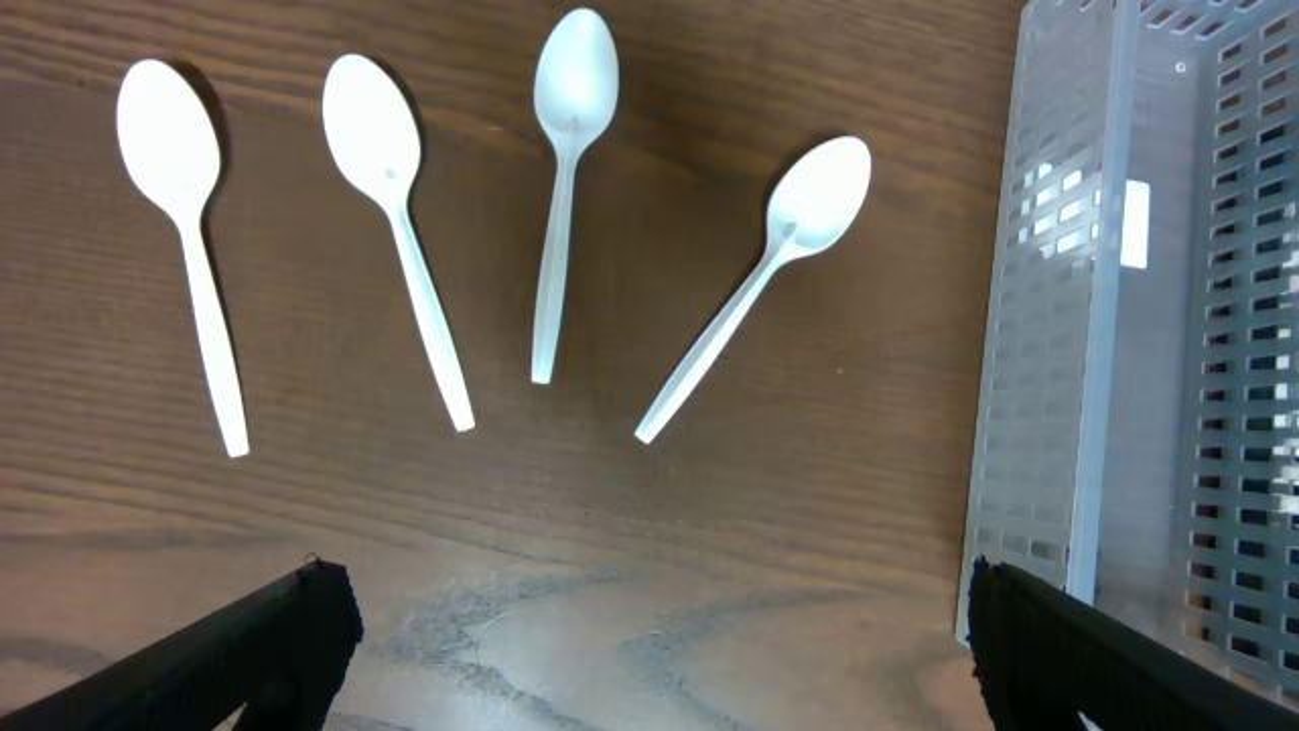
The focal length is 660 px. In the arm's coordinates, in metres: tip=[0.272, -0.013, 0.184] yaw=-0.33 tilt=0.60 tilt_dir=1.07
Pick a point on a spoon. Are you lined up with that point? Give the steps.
Spoon: pixel (818, 195)
Where the gripper would land if lowered vertically: (598, 503)
Offset right in the image ~ 0.098 m
Offset up in the image ~ 0.140 m
Image right, in the arm's axes = (cos(yaw), sin(yaw)) = (cos(-0.33), sin(-0.33)) = (0.946, -0.324)
Image up, in the arm's axes = (-sin(yaw), cos(yaw)) = (0.324, 0.946)
Move = offset right * image right + offset up * image up = 0.098 * (0.946, -0.324) + 0.140 * (0.324, 0.946) = (0.138, 0.101) m
Goal = tip + move = (0.272, -0.013) + (0.138, 0.101) = (0.410, 0.088) m
Distance to move = sqrt(0.138**2 + 0.101**2) = 0.171 m
Lined up (within 0.02 m)? 0.171 >= 0.02, so no
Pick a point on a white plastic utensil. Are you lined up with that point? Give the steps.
White plastic utensil: pixel (165, 122)
Where the gripper would land if lowered vertically: (598, 503)
Offset right in the image ~ -0.189 m
Offset up in the image ~ 0.158 m
Image right, in the arm's axes = (cos(yaw), sin(yaw)) = (cos(-0.33), sin(-0.33)) = (0.946, -0.324)
Image up, in the arm's axes = (-sin(yaw), cos(yaw)) = (0.324, 0.946)
Move = offset right * image right + offset up * image up = -0.189 * (0.946, -0.324) + 0.158 * (0.324, 0.946) = (-0.128, 0.211) m
Goal = tip + move = (0.272, -0.013) + (-0.128, 0.211) = (0.144, 0.198) m
Distance to move = sqrt((-0.128)**2 + 0.211**2) = 0.247 m
Lined up (within 0.02 m)? 0.247 >= 0.02, so no
